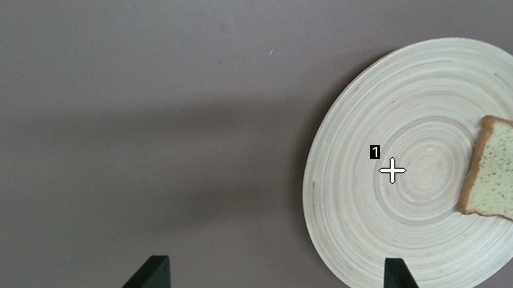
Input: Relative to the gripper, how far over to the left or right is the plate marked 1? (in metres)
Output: 0.111 to the right
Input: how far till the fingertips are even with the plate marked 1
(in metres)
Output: 0.238
